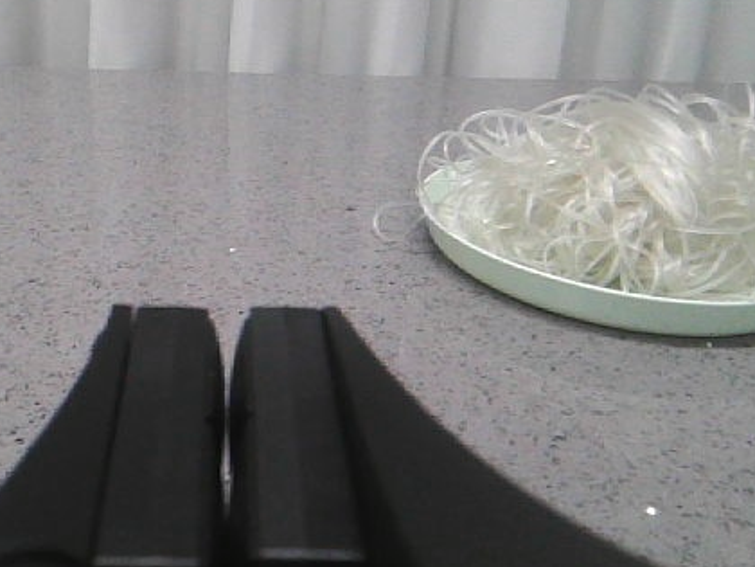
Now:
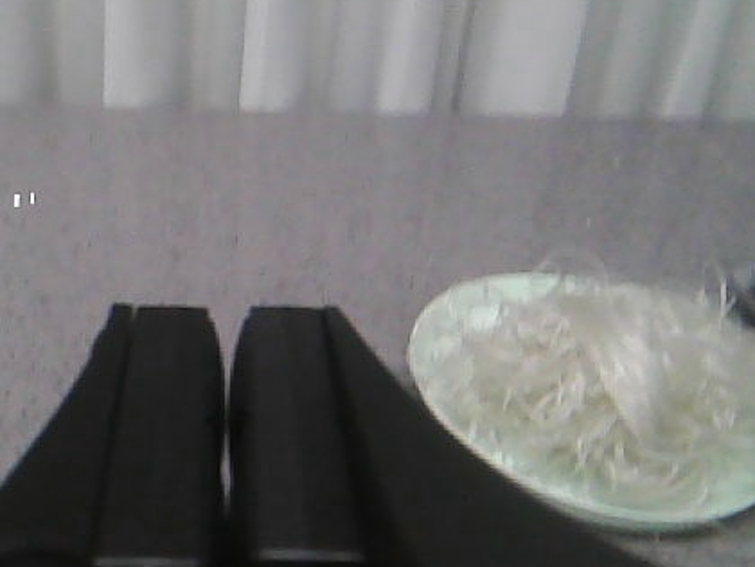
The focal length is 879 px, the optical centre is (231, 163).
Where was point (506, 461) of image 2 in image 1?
[535, 253]
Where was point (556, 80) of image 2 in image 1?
[549, 42]
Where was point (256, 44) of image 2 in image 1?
[244, 5]
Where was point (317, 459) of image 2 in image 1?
on the gripper
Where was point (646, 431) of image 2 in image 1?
[689, 213]
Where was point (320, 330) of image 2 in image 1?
on the gripper
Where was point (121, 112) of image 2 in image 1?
[106, 74]
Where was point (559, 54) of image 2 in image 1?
[551, 15]
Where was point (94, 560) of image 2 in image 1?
on the gripper
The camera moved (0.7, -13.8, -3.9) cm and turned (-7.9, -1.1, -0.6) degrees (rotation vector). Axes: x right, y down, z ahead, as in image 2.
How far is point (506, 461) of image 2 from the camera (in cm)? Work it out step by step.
Match in image 1: (535, 253)
Lens distortion: small
Corrected for the turn = (535, 253) rotated by (7.9, 1.1, 0.6) degrees = (552, 135)
Parallax in y = 135 - 461 = -326 px
Pixels from centre = 135 - 163 = -28 px
Depth = (focal length * move down - pixels from centre * move ahead) / parallax = (879 * (-13.8) - (-28) * (-3.9)) / (-326) = (-12130.2 - 109.2) / (-326) = -12239.4 / (-326) = 37.5 cm
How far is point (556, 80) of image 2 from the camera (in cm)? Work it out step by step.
Match in image 1: (549, 42)
Lens distortion: small
Corrected for the turn = (549, 42) rotated by (7.9, 1.1, 0.6) degrees = (580, -82)
Parallax in y = -82 - 80 = -162 px
Pixels from centre = -82 - 163 = -245 px
Depth = (focal length * move down - pixels from centre * move ahead) / parallax = (879 * (-13.8) - (-245) * (-3.9)) / (-162) = (-12130.2 - 955.5) / (-162) = -13085.7 / (-162) = 80.8 cm
